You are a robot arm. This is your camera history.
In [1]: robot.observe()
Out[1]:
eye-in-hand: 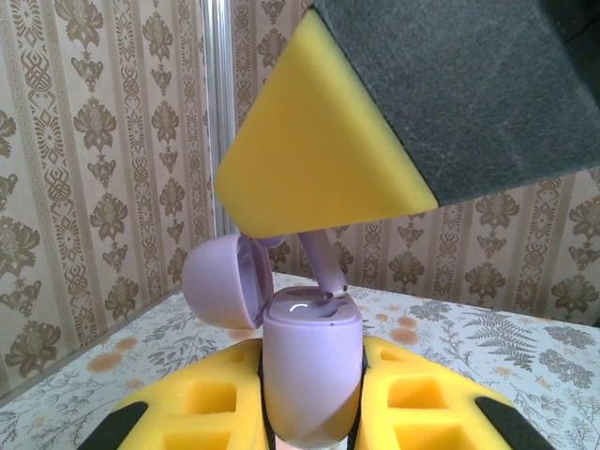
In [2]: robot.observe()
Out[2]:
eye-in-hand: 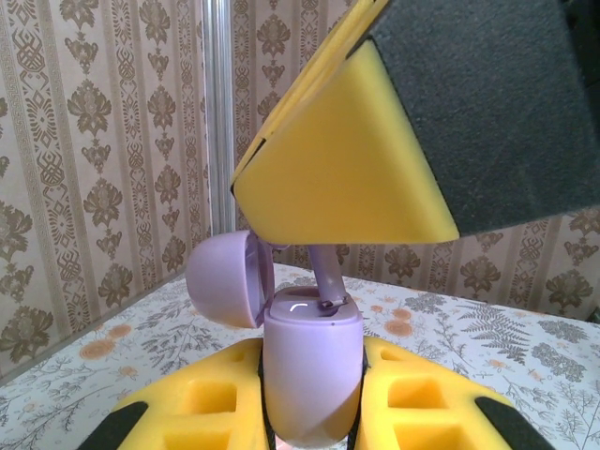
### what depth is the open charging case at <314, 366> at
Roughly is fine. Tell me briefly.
Estimated at 7cm.

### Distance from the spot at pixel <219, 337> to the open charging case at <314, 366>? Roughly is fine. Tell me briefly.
Estimated: 47cm.

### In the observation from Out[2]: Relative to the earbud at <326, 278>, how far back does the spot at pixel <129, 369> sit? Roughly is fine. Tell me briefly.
By about 36cm.

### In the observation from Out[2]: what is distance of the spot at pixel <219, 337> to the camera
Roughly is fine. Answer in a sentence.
It's roughly 50cm from the lens.

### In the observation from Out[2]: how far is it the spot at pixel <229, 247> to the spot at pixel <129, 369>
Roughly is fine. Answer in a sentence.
They're about 44cm apart.

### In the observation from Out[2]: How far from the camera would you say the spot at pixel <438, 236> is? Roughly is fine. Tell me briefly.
6cm or so.

